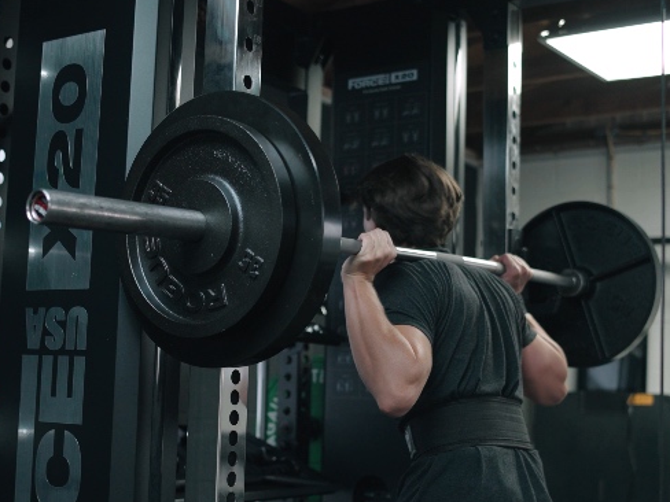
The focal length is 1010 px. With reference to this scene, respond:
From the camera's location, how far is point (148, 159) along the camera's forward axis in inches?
55.6

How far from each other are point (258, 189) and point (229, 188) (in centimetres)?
5

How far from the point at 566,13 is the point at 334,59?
80 centimetres

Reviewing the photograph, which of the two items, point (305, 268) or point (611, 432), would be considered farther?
point (611, 432)

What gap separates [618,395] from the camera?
4.95m

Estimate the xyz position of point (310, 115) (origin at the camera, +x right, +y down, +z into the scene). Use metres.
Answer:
(-0.08, -0.43, 3.23)

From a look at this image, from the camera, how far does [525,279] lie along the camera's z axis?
2.49 m

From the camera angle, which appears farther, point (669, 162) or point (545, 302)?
point (669, 162)

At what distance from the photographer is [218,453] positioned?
4.83 feet

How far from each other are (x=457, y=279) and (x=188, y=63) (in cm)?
65

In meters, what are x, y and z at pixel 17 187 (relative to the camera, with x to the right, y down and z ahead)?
(-0.58, -0.12, 1.83)

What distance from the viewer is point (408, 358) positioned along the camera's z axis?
1763 millimetres

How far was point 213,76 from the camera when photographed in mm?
1479

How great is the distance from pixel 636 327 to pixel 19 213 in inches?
63.9

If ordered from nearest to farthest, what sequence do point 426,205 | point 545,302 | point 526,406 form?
1. point 426,205
2. point 545,302
3. point 526,406

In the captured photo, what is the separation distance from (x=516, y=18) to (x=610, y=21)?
0.56 m

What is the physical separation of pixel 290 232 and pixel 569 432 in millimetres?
4056

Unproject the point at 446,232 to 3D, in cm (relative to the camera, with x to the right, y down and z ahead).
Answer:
(23, -4, 209)

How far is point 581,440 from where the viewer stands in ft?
16.4

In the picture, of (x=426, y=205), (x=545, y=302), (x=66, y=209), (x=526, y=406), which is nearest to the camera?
(x=66, y=209)

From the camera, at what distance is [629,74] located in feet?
13.4

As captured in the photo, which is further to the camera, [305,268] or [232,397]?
[232,397]

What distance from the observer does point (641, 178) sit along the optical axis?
5.45m
